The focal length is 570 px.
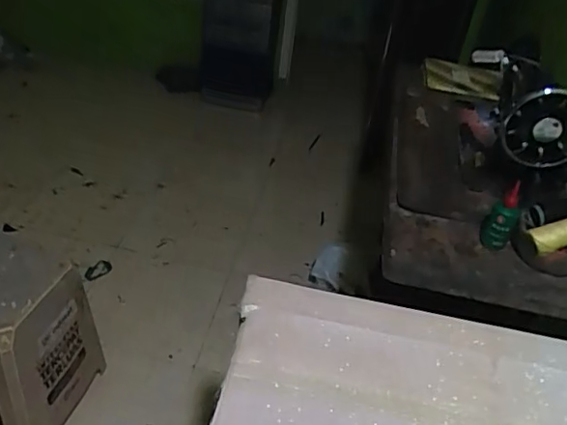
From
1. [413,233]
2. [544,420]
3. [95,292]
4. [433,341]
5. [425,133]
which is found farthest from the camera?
[95,292]

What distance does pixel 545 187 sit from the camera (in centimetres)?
102.8

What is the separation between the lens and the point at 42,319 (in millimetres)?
1248

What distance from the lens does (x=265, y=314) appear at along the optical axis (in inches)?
30.17

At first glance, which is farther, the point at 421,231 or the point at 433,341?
the point at 421,231

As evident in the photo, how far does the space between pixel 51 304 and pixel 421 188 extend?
842 mm

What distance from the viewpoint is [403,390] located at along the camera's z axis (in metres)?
0.686

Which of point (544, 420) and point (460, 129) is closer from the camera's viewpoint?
point (544, 420)

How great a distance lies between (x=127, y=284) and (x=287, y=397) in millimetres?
1295

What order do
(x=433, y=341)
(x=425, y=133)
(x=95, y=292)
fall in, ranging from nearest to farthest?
1. (x=433, y=341)
2. (x=425, y=133)
3. (x=95, y=292)

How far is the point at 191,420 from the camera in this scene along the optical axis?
56.69 inches

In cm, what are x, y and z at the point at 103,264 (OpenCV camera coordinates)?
(-61.2, 17.6, 191.2)

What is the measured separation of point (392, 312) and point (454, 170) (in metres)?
0.432

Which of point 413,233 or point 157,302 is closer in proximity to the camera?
point 413,233

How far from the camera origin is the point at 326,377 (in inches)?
27.39

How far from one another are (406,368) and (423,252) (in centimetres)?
25.7

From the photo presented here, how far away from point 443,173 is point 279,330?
53.4 cm

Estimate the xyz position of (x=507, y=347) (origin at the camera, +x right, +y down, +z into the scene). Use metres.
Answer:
(0.293, 0.176, 0.755)

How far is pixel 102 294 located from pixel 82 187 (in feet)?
2.368

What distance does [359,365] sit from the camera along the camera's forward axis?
71.1cm

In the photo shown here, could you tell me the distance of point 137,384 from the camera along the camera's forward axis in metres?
1.557

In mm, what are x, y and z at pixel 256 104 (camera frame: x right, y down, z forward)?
(-140, -556, 2928)

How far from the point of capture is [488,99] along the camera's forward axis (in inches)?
54.07
